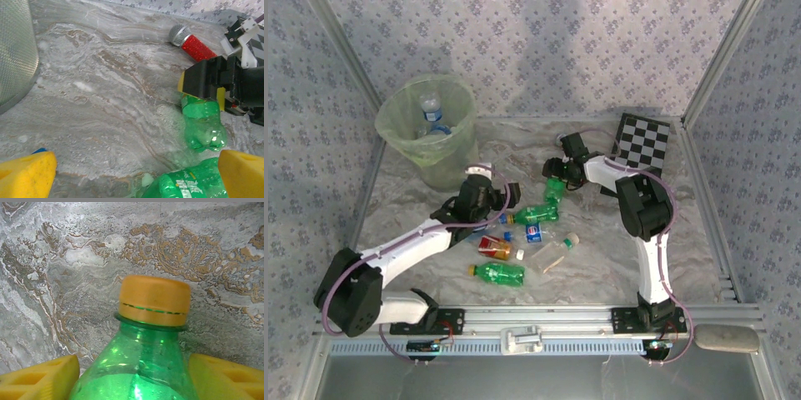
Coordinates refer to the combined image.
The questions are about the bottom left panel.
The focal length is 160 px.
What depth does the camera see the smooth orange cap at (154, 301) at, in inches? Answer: 2.5 inches.
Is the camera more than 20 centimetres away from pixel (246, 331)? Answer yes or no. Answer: No.
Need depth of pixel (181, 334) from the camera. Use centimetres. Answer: 9.6 centimetres.
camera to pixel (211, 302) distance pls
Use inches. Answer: 3.5 inches.
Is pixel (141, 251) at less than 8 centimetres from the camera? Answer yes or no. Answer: No.
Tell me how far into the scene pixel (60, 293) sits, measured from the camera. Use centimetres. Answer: 13.8 centimetres.
